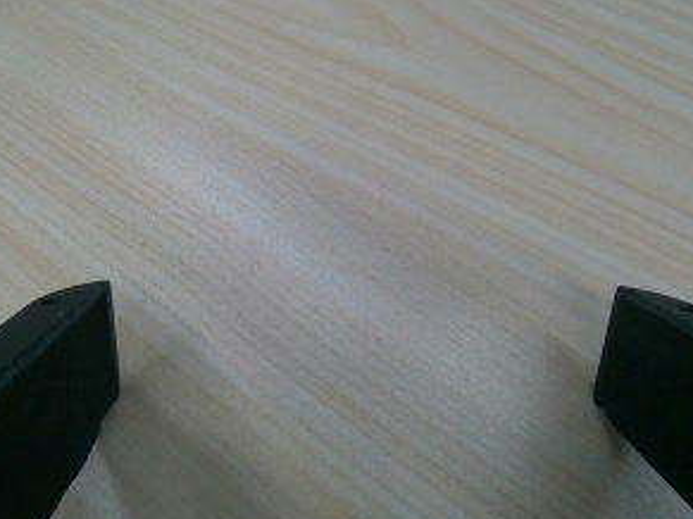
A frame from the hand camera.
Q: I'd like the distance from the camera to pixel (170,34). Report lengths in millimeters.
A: Estimated at 142 millimeters.
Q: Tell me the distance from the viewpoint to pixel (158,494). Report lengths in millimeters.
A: 90 millimeters or so.
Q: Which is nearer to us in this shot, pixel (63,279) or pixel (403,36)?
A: Looks like pixel (63,279).
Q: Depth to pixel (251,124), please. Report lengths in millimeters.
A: Roughly 129 millimeters from the viewpoint.
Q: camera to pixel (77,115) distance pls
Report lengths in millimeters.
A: 126 millimeters.
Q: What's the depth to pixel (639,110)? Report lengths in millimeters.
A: 141 millimeters or so.
